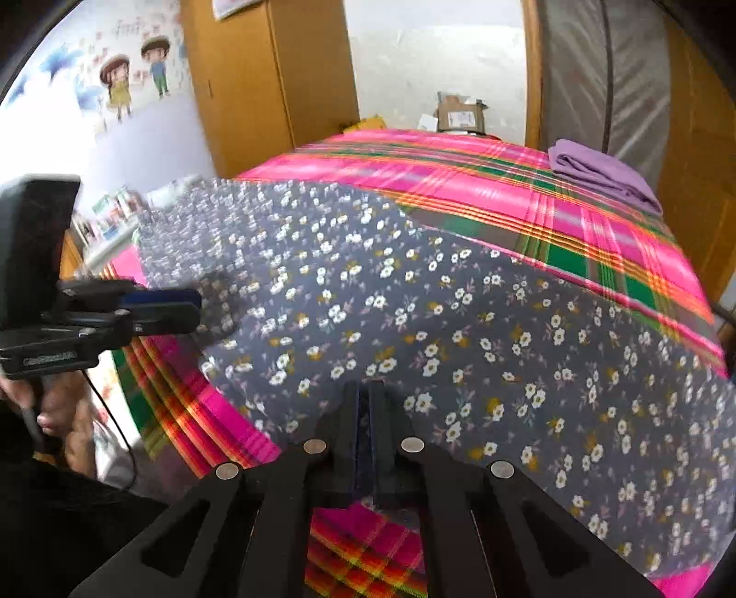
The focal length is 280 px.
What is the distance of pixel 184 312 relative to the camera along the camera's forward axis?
138 millimetres

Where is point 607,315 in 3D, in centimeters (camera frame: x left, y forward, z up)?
(-14.9, 12.9, 0.0)

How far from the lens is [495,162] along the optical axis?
1.265ft

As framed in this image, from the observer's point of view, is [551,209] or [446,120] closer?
[551,209]

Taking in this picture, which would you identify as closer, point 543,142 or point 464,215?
point 464,215

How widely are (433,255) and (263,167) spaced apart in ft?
1.599

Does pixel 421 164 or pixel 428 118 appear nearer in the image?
pixel 421 164

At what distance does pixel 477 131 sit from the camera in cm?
104.4

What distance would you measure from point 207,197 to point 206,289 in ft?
0.858

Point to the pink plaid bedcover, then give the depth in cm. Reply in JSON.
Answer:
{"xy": [598, 221], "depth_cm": 23.8}

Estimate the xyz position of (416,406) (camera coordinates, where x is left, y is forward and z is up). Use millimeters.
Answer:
(-22, 121, -40)

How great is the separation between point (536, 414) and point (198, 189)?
0.559 m

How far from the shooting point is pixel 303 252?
21.8 centimetres

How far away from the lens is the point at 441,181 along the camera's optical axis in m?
0.324

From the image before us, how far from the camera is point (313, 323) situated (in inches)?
6.50

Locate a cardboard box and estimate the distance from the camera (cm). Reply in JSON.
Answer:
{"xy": [460, 115], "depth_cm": 101.6}

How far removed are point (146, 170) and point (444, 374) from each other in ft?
6.283

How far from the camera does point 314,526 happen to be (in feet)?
0.297

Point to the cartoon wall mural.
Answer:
[132,69]

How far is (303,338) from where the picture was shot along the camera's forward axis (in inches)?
6.17
